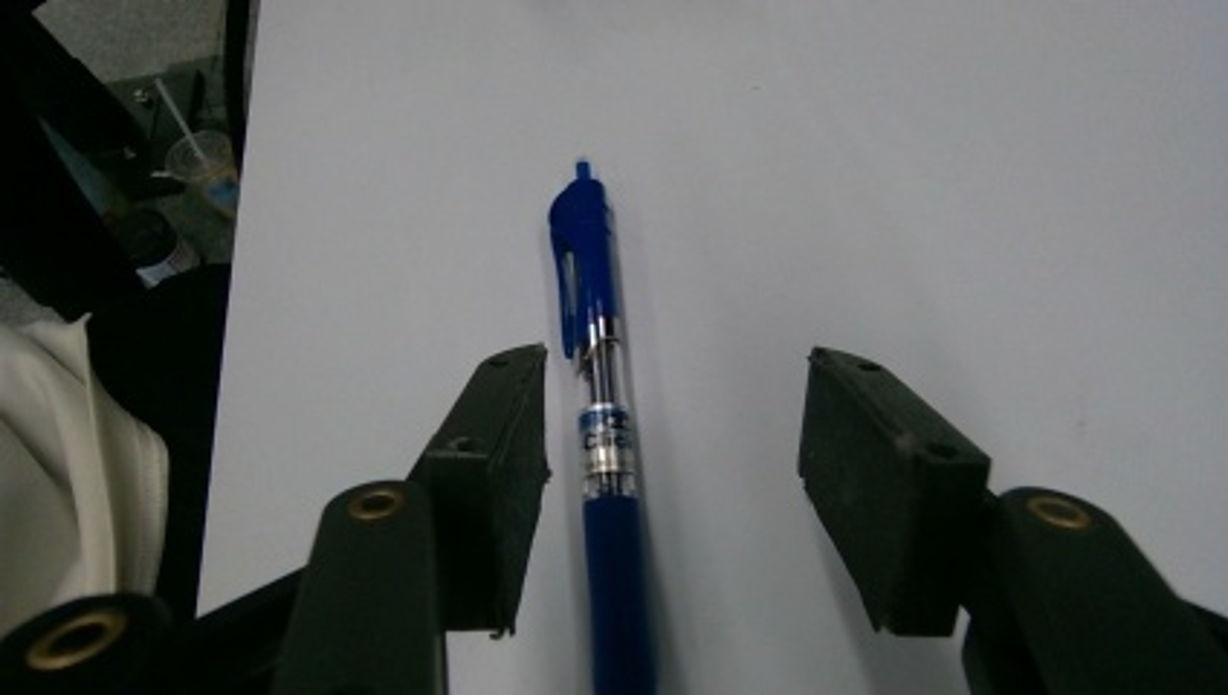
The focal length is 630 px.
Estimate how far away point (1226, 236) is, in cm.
16.4
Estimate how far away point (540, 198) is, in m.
0.181
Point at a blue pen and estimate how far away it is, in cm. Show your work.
Location: (580, 238)
Edge pixels: (581, 431), (633, 426)
Span in pixels = √((633 − 581)² + (431 − 426)²) = 52 px
Real span ≈ 1.2 cm
Depth = focal length × real span ÷ span in pixels = 630 × 1.2 ÷ 52 = 14.5 cm
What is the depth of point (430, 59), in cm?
21.1
